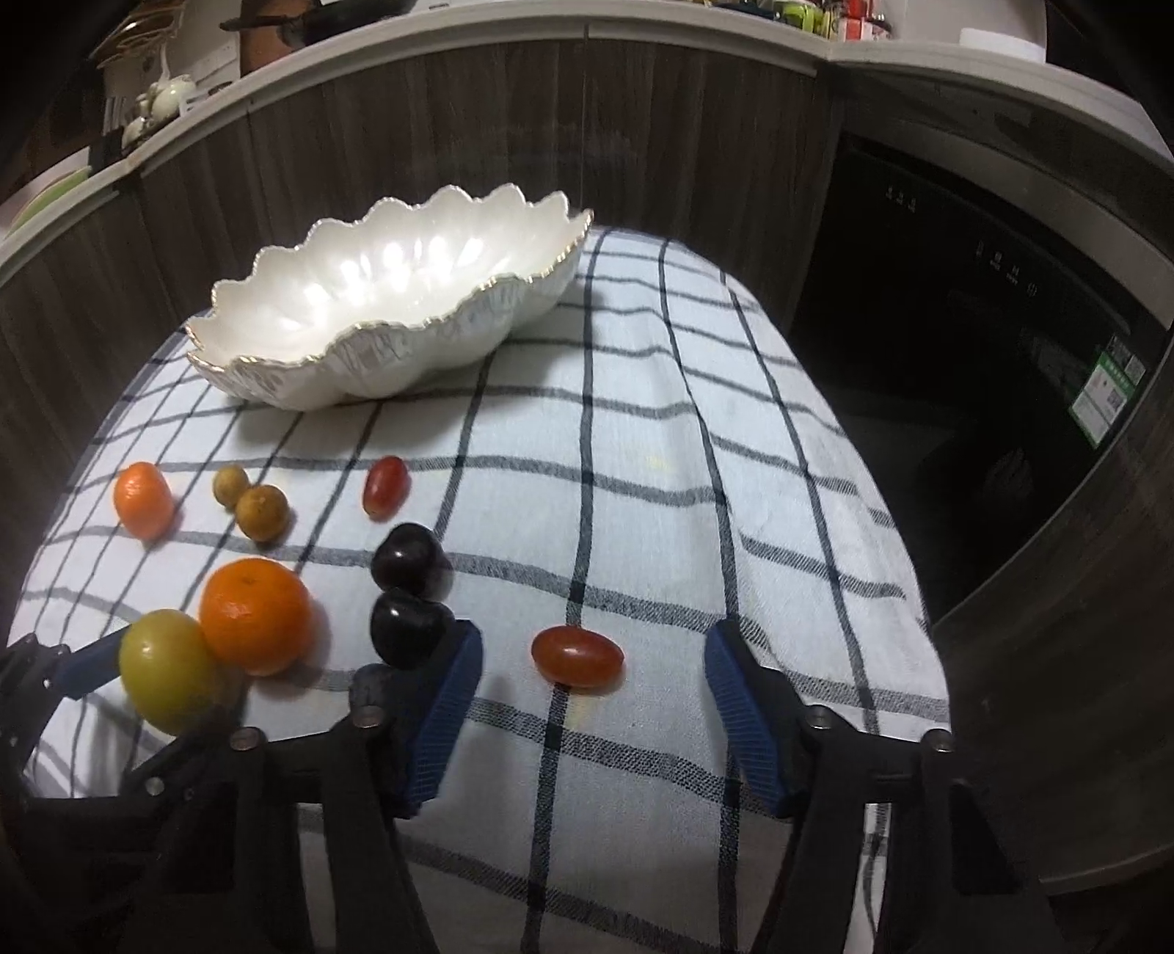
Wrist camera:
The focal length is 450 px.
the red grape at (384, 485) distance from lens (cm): 18
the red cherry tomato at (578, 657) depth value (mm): 132
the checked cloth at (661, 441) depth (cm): 21
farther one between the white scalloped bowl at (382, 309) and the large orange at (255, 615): white scalloped bowl
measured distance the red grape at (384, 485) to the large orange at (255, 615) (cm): 8
